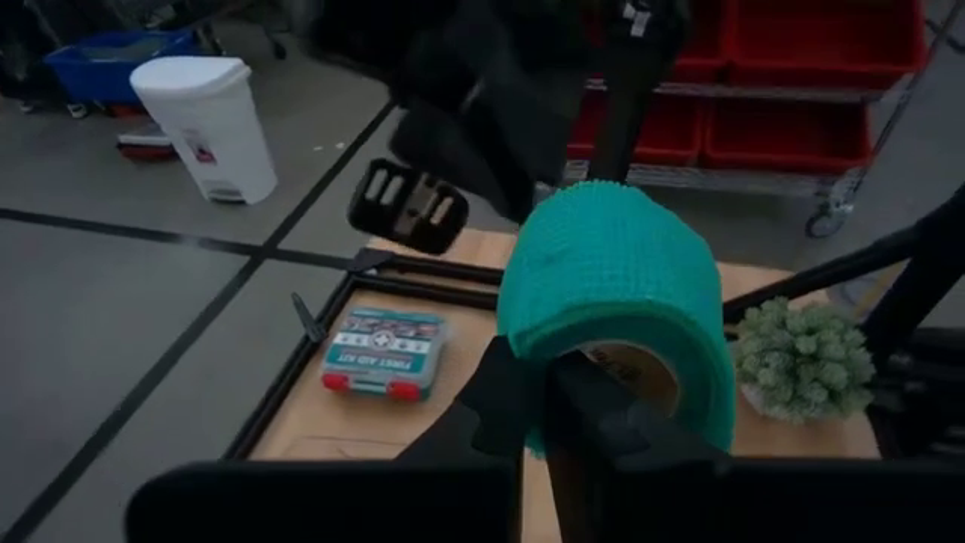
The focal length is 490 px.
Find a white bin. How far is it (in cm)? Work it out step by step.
Position in the image: (192, 89)
Edges: (186, 58), (221, 200)
Span in the image = sqrt((221 - 186)**2 + (200 - 58)**2) = 146 px
Physical span ~ 61.8 cm
Depth = focal length * physical span / span in the image = 490 * 61.8 / 146 = 207.4 cm
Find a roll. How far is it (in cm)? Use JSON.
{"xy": [611, 279], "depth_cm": 9.3}
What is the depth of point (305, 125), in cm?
288.1
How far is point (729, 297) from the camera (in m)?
0.726
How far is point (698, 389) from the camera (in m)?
0.098
